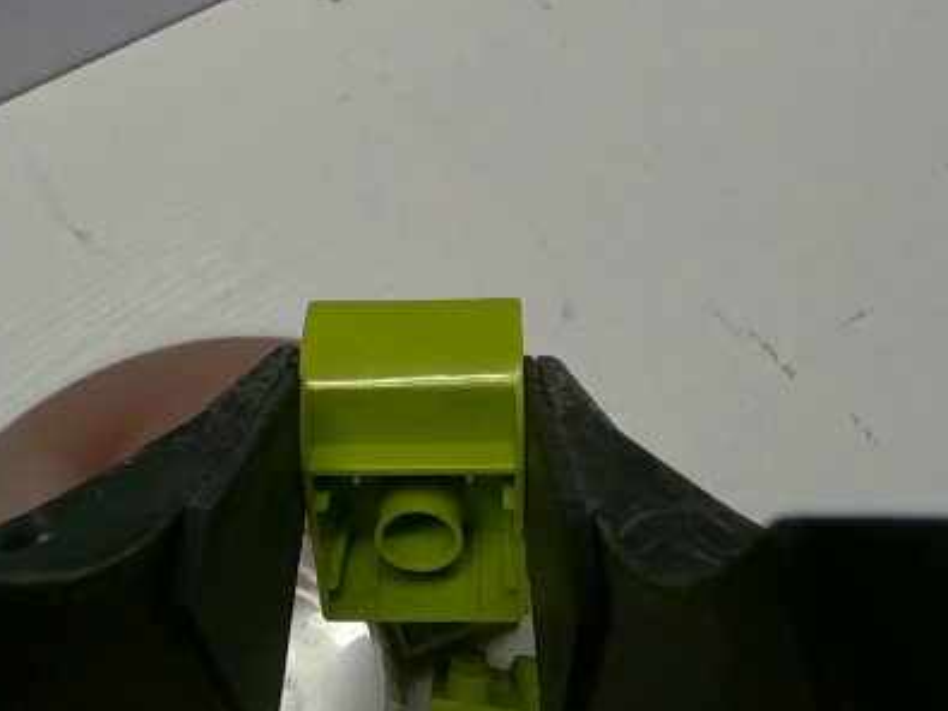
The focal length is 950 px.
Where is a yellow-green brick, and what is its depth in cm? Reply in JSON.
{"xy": [409, 380], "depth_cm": 12.9}
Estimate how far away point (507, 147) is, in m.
0.341
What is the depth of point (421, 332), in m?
0.135
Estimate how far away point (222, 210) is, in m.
0.327
